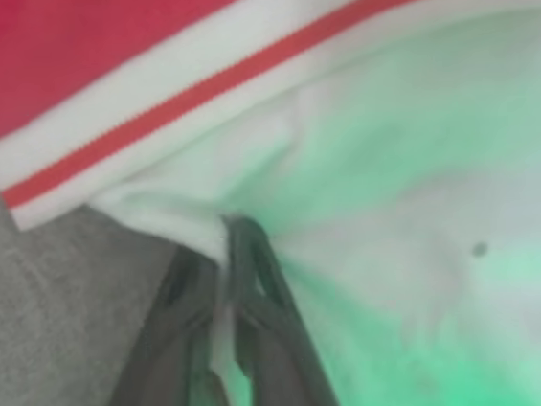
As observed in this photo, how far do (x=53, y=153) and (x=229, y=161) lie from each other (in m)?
0.031

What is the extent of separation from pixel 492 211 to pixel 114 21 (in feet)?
0.261

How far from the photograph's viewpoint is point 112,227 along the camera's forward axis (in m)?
0.087

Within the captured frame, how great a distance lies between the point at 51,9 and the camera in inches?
2.94

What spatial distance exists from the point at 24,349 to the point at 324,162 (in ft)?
0.221

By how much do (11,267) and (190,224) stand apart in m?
0.035

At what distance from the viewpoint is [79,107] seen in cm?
7.8

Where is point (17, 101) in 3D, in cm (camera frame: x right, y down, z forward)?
(-4.3, -1.7, 7.5)

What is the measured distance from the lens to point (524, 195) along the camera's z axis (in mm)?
98

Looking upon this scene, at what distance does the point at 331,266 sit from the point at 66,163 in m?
0.053

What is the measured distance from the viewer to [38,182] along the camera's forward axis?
0.259 feet

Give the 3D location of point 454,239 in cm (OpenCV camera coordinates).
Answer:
(3.5, 0.7, 9.8)

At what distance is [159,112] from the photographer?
0.082 meters

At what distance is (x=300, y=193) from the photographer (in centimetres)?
9.2

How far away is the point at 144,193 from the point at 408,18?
59 mm

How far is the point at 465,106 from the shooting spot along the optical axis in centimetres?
9.4

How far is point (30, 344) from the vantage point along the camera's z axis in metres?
0.088

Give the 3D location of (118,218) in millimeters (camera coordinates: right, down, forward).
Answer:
(-28, 3, 84)

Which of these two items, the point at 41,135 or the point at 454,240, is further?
the point at 454,240
